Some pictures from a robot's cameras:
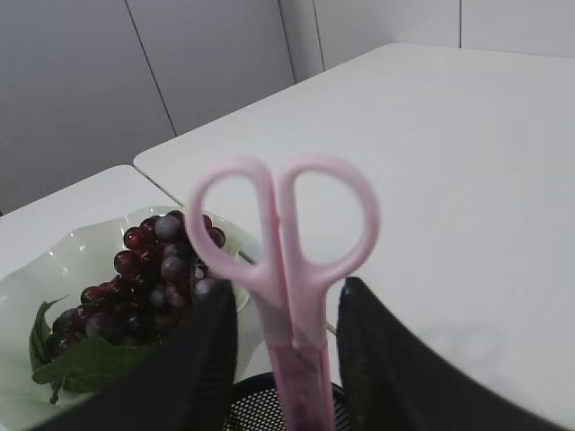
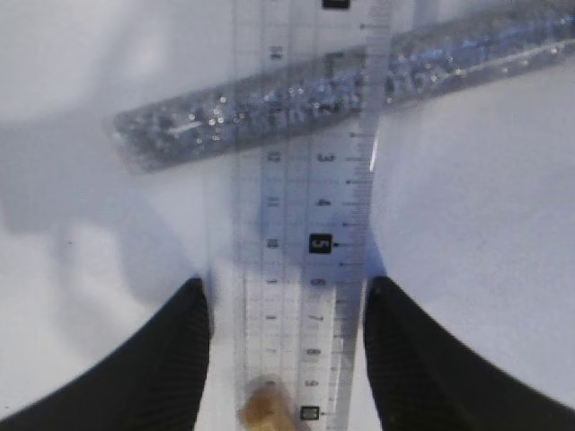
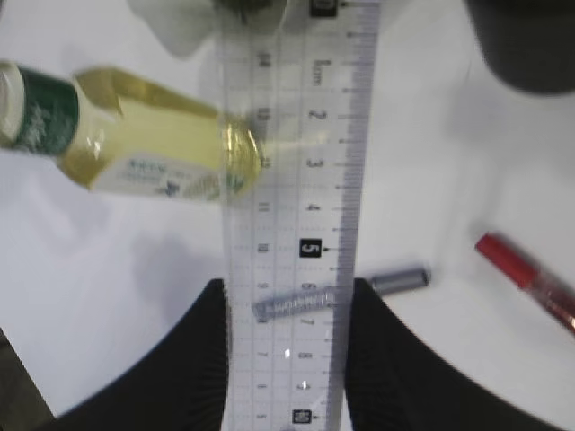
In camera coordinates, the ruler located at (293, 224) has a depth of 94 mm.
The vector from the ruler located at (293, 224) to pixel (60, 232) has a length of 467 mm.
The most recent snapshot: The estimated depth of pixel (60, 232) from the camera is 487 mm.
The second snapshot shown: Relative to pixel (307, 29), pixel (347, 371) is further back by 38 mm.
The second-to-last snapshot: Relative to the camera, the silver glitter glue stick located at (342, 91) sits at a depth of 95 mm.
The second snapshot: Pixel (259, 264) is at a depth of 113 mm.
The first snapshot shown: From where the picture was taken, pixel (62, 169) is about 985 mm away.
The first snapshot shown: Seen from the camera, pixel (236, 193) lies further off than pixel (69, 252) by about 128 mm.
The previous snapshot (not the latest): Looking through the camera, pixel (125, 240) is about 114 mm away.
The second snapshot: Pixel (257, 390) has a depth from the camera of 131 mm.
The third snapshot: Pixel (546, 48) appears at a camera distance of 187 mm.
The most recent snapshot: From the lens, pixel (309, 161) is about 89 mm away.
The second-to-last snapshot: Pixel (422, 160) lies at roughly 105 mm from the camera.
